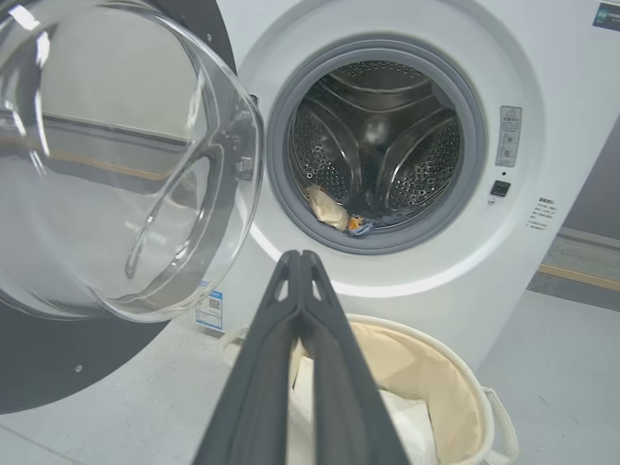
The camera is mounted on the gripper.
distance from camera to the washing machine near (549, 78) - 378 mm
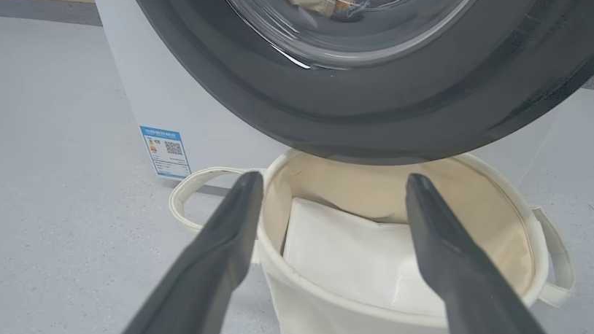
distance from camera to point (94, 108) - 938 mm
